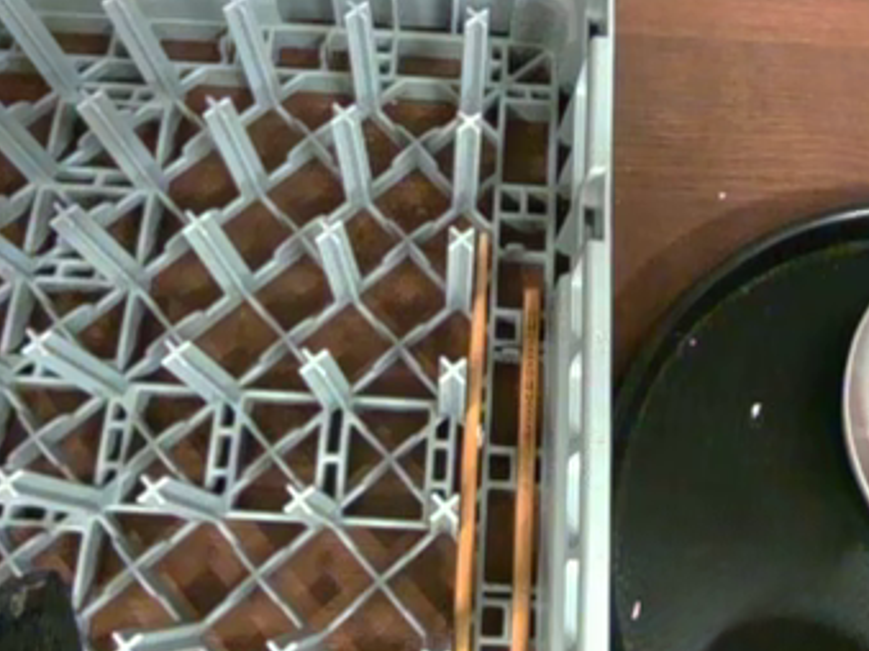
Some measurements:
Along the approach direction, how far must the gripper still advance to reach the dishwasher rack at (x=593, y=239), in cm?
Approx. 23.8cm
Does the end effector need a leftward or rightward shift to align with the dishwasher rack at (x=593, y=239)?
Right
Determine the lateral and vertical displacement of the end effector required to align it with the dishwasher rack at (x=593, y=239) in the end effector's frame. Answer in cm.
Right by 4.2cm, then down by 4.5cm
